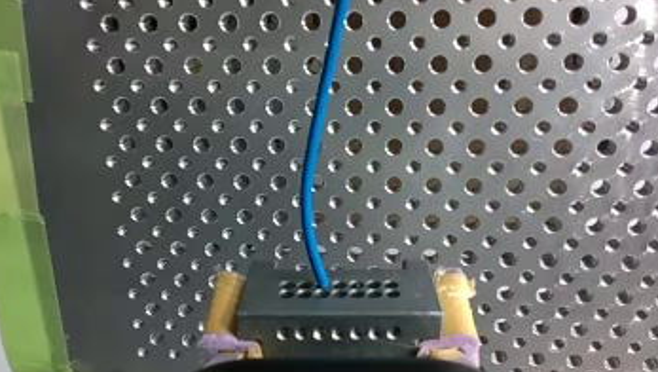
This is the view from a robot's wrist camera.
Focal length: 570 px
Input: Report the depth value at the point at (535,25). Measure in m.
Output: 0.256 m
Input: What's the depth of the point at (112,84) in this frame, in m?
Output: 0.290 m
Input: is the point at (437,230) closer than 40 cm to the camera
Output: yes
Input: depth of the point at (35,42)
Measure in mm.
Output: 288 mm
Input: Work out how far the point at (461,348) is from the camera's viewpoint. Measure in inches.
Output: 4.0 in
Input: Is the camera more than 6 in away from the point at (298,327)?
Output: no
